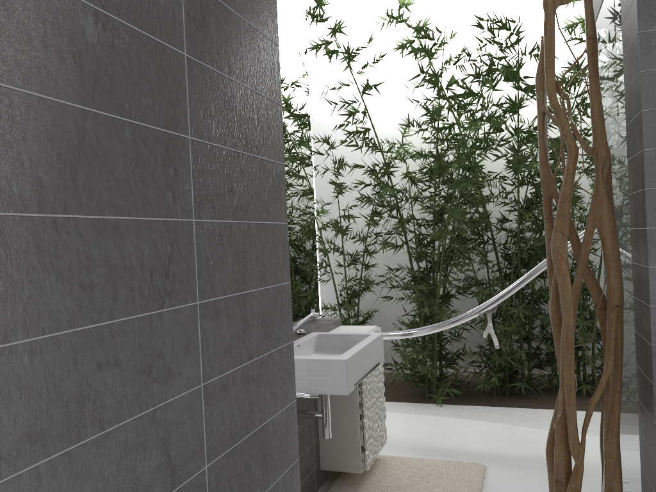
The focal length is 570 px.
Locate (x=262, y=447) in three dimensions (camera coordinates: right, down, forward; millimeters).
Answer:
(-129, 395, 1113)

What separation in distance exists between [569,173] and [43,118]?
189 cm

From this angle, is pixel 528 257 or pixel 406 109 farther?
pixel 406 109

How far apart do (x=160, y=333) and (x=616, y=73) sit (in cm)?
230

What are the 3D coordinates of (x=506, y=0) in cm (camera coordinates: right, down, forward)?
(187, -258, 596)

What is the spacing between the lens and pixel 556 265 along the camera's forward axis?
211cm

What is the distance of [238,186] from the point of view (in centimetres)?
107

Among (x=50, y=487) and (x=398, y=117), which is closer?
(x=50, y=487)

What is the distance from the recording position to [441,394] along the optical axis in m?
5.13

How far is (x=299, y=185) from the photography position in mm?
3319

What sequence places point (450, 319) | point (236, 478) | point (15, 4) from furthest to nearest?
point (450, 319) > point (236, 478) > point (15, 4)

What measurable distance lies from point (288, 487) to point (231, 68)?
2.86 ft

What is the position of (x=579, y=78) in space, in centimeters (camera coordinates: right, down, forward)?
(207, -138, 467)

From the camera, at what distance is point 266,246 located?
46.0 inches

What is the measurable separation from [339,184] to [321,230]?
2.87ft

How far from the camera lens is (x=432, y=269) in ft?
18.3

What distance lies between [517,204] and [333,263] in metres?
2.24

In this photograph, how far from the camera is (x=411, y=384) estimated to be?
19.4 ft

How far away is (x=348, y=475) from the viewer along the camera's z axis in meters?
3.19

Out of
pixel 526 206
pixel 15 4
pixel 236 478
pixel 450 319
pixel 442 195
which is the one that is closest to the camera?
pixel 15 4

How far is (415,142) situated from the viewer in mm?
6303

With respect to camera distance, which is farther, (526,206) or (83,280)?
(526,206)

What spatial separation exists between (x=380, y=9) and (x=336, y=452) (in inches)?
200
